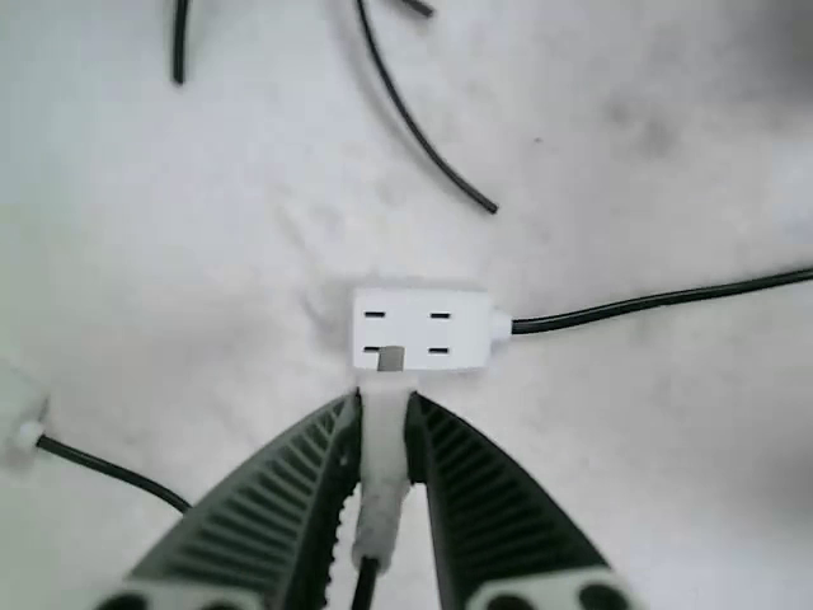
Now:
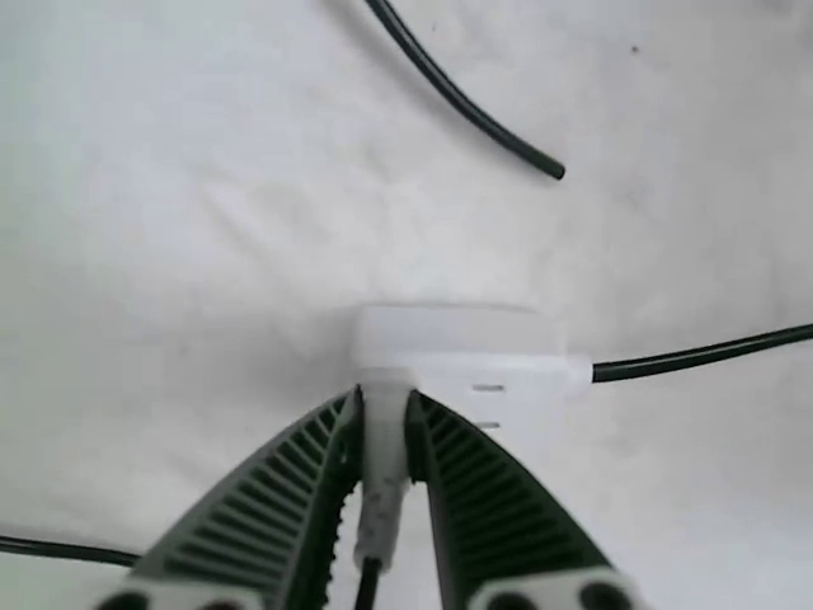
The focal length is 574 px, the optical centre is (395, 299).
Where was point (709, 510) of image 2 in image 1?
[620, 486]
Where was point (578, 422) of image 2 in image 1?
[506, 378]
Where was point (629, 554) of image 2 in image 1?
hidden
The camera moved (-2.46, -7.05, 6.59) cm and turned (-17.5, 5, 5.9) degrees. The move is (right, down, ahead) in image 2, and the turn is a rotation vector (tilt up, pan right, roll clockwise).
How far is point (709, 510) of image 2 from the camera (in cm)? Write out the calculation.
In image 1: (620, 486)
Lens distortion: small
With the camera's turn undone = (620, 486) rotated by (17.5, -5, -5.9) degrees = (563, 282)
Disparity in y = 282 - 510 = -228 px
Pixels from centre = 282 - 299 = -17 px
Depth = (focal length * move down - pixels from centre * move ahead) / disparity = (574 * (-7.05) - (-17) * 6.59) / (-228) = (-4046.7 - (-112.03)) / (-228) = -3934.67 / (-228) = 17.3 cm
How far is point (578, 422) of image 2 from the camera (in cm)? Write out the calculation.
In image 1: (506, 378)
Lens distortion: small
With the camera's turn undone = (506, 378) rotated by (17.5, -5, -5.9) degrees = (454, 192)
Disparity in y = 192 - 422 = -230 px
Pixels from centre = 192 - 299 = -107 px
Depth = (focal length * move down - pixels from centre * move ahead) / disparity = (574 * (-7.05) - (-107) * 6.59) / (-230) = (-4046.7 - (-705.13)) / (-230) = -3341.57 / (-230) = 14.5 cm
